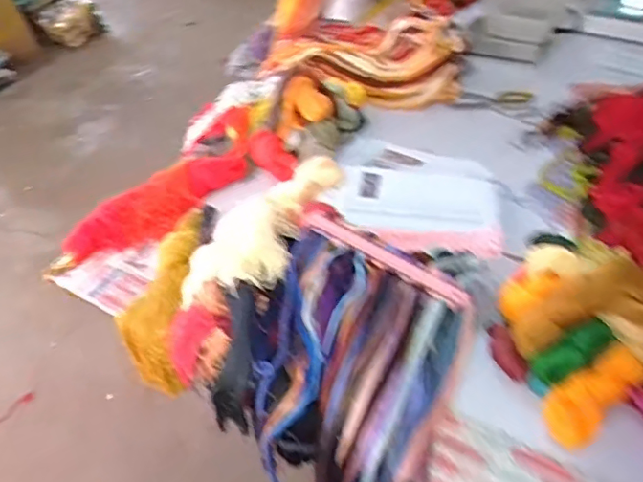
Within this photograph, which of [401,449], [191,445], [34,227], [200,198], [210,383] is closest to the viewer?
[401,449]

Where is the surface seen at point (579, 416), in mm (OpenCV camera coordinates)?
(343, 234, 726)

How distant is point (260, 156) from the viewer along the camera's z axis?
1.137 meters

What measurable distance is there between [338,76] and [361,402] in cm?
80.1

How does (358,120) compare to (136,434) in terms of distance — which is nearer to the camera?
(358,120)

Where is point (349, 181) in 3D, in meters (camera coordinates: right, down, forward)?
(0.055, -0.117, 1.055)

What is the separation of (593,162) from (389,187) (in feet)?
1.290

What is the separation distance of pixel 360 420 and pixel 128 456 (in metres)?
0.862

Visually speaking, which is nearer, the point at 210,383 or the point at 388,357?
the point at 388,357

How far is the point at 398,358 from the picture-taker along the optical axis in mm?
796

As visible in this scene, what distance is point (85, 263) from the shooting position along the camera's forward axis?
1.046 metres

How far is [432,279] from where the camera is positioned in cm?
83.7

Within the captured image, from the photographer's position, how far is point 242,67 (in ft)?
6.136

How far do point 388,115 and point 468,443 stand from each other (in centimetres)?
80.6

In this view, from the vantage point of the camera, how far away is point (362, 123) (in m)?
1.225

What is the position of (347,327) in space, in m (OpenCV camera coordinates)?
(0.039, 0.129, 0.804)

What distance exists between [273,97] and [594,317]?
0.768 meters

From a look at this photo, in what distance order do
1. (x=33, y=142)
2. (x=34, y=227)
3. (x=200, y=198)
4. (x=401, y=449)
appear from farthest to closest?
(x=33, y=142)
(x=34, y=227)
(x=200, y=198)
(x=401, y=449)

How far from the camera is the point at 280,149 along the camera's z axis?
3.735 feet

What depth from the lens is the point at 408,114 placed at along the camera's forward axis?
4.252 ft

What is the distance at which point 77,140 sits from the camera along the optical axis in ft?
7.943

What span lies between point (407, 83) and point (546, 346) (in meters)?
0.724

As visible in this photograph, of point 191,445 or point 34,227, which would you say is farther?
point 34,227
